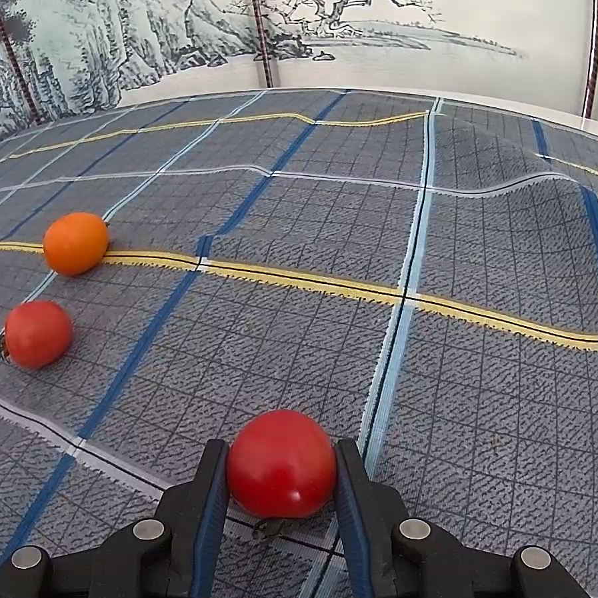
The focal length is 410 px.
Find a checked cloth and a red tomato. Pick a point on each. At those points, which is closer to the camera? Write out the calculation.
Checked cloth: pixel (509, 399), depth ≈ 13.2 cm
Red tomato: pixel (280, 464), depth ≈ 10.3 cm
Compare the depths: 10.3 < 13.2
Closer: red tomato
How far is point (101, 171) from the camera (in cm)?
33.2
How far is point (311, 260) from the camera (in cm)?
19.6
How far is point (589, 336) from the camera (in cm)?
14.0
